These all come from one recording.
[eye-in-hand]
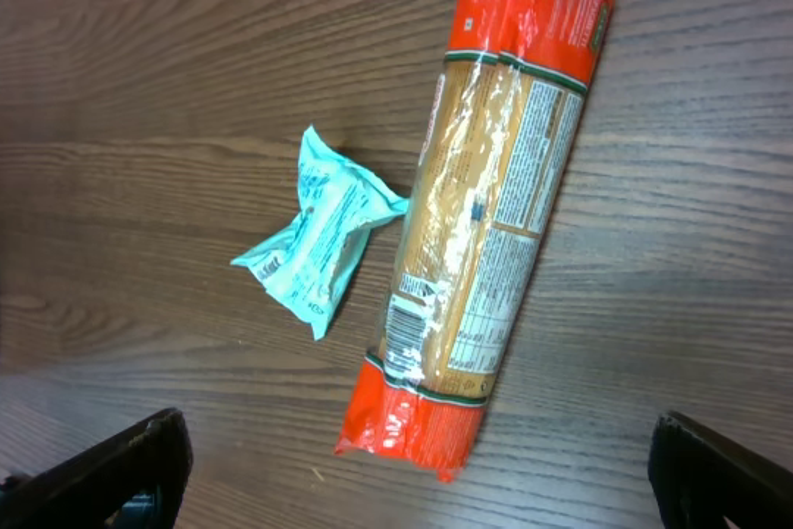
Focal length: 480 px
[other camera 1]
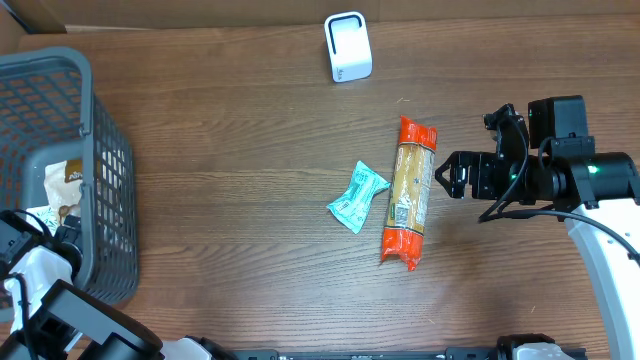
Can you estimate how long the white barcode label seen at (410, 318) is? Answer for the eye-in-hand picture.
0.045 m

